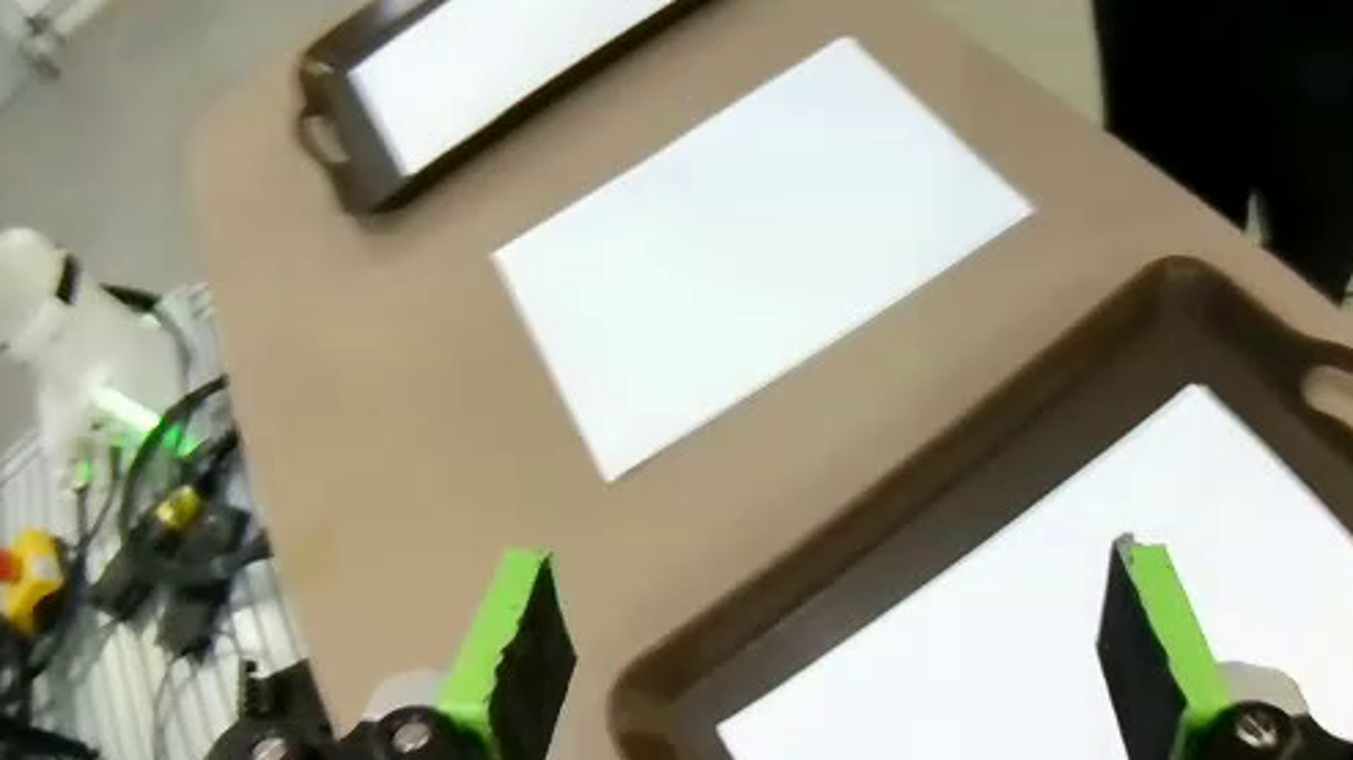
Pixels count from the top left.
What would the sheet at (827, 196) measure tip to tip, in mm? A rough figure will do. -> 297
